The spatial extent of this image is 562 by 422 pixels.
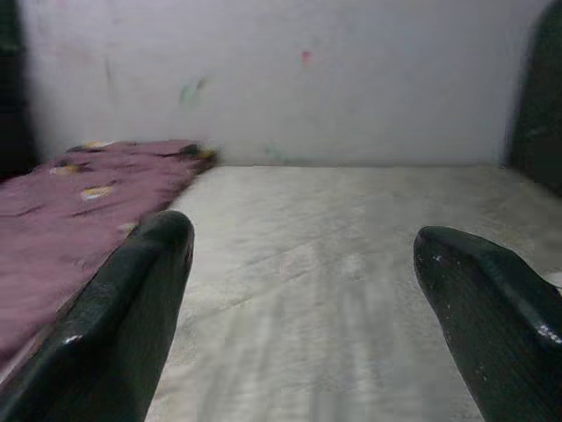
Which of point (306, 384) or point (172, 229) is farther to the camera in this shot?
point (306, 384)

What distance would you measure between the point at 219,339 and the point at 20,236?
62.7cm

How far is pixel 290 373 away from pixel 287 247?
338mm

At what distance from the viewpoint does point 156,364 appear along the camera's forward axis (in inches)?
3.06

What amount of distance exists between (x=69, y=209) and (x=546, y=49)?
1.374 m

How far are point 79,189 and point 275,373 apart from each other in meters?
0.903

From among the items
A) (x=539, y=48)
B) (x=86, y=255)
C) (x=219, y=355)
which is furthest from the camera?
(x=539, y=48)

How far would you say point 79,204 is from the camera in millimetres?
995

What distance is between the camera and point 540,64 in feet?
3.308

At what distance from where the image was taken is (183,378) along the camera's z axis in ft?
1.621

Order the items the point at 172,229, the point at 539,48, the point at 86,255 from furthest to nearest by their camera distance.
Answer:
the point at 539,48
the point at 86,255
the point at 172,229

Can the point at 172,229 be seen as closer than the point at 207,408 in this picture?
Yes

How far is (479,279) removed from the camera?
7.3 cm

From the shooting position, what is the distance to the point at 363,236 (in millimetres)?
829

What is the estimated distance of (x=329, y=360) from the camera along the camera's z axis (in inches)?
20.19

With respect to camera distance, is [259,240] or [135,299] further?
[259,240]

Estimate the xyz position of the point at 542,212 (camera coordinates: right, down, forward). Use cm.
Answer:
(65.4, 0.3, 89.8)

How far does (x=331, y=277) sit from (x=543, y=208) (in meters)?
0.631

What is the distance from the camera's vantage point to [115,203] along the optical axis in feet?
3.225

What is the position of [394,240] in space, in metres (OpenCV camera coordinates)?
(0.254, 0.066, 0.812)

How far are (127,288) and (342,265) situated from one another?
690 mm

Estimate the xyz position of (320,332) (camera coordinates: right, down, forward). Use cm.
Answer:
(6.0, 19.1, 56.2)

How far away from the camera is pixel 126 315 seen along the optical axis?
0.062 m
